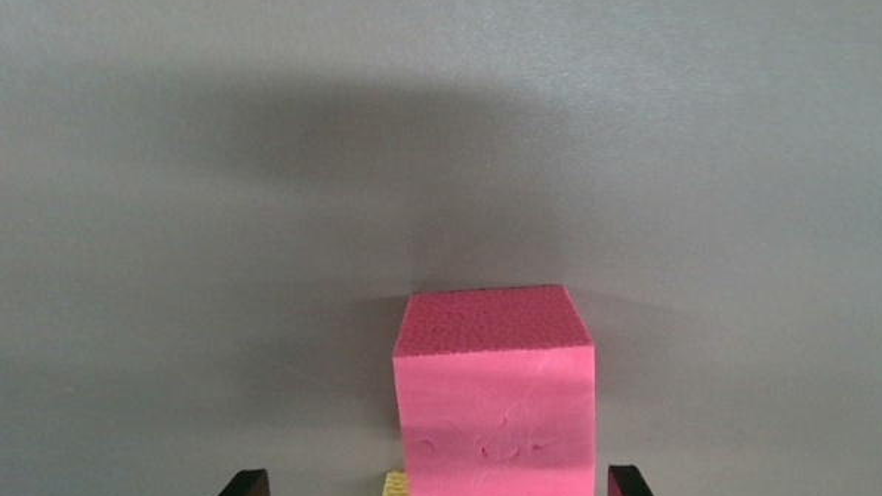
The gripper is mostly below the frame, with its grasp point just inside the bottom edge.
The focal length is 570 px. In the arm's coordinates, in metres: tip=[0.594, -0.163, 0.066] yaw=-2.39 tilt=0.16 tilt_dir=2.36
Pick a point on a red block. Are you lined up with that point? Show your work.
Red block: pixel (493, 401)
Where the gripper would land: (441, 452)
Error right in the picture ~ 0.017 m
Error up in the picture ~ 0.017 m
Picture right, in the arm's axes = (cos(yaw), sin(yaw)) = (cos(-2.39), sin(-2.39)) = (-0.731, -0.683)
Picture up, in the arm's axes = (-sin(yaw), cos(yaw)) = (0.683, -0.731)
Move = error right * picture right + error up * picture up = 0.017 * (-0.731, -0.683) + 0.017 * (0.683, -0.731) = (-0.001, -0.024) m
Target = tip + move = (0.594, -0.163) + (-0.001, -0.024) = (0.593, -0.187) m
Length of the move = sqrt((-0.001)**2 + (-0.024)**2) = 0.024 m
Lined up (within 0.02 m)? 0.024 >= 0.02, so no
